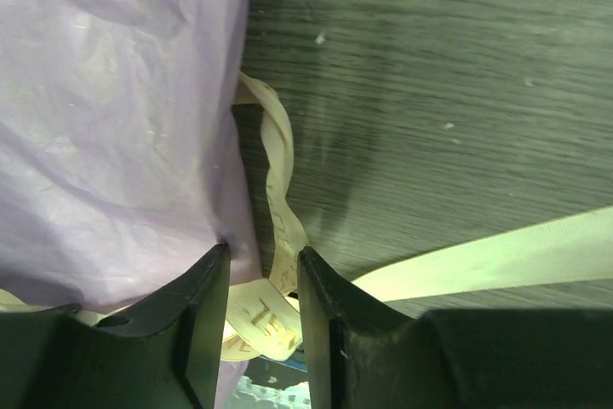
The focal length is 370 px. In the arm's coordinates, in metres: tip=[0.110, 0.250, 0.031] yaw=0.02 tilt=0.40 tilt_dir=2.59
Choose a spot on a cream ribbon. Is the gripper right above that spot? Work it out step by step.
Cream ribbon: at (577, 247)
Where the gripper would land: (274, 229)
Offset right in the picture ≈ 0.110 m
Offset up in the picture ≈ 0.016 m (as if seen from straight overhead; perspective puts the point's pixel below the landing spot)
Picture right, in the arm's axes = (cos(yaw), sin(yaw)) = (cos(0.02), sin(0.02)) = (1.000, 0.020)
Picture up, in the arm's axes = (-sin(yaw), cos(yaw)) = (-0.020, 1.000)
Move = offset right × picture right + offset up × picture up = 0.110 × (1.000, 0.020) + 0.016 × (-0.020, 1.000) = (0.110, 0.018) m
New position = tip + move = (0.110, 0.250) + (0.110, 0.018) = (0.220, 0.268) m
Length of the move = √(0.110² + 0.018²) = 0.111 m
Lined up (within 0.02 m)? 0.111 ≥ 0.02, so no
